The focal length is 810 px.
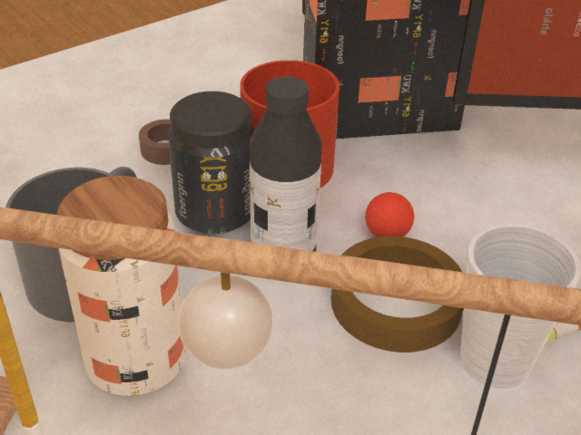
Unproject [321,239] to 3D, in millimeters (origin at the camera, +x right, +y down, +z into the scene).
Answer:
(26, 18, 670)

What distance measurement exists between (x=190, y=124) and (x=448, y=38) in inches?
10.34

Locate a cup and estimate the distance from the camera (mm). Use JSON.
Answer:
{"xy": [523, 334], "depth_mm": 512}

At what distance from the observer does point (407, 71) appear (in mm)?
744

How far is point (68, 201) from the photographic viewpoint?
1.569 ft

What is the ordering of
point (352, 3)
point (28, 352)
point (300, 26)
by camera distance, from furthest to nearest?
point (300, 26) > point (352, 3) > point (28, 352)

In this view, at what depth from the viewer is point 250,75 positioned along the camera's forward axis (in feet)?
2.313

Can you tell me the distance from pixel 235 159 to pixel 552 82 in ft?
0.823

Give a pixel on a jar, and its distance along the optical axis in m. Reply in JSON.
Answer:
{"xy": [211, 161], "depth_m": 0.616}

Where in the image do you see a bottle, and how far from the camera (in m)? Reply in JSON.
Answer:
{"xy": [285, 169], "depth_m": 0.569}

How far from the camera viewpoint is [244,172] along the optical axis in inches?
25.17

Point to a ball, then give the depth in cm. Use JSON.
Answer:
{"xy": [225, 323], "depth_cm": 32.0}

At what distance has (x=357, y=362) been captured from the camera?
57.1 centimetres

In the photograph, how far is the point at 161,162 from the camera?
743mm

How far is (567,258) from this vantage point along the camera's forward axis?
0.520 m

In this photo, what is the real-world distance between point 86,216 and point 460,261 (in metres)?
0.318

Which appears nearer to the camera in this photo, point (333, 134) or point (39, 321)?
point (39, 321)

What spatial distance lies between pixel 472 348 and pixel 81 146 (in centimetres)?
42.0

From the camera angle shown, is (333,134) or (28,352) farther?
(333,134)

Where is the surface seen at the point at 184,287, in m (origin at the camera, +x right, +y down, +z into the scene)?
(-0.082, 0.055, 0.623)

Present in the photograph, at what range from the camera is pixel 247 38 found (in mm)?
937
